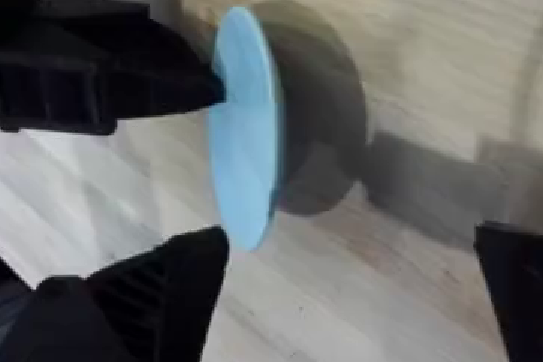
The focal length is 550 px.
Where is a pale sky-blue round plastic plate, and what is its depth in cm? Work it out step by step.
Pixel: (246, 120)
Endpoints: (246, 9), (246, 249)
Apparent size = 249 - 9 = 240 px
True size ≈ 10.7 cm
Depth = focal length · true size / apparent size = 550 · 10.7 / 240 = 24.5 cm
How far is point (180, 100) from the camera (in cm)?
27.3
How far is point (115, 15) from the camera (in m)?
0.288
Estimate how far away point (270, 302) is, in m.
0.349
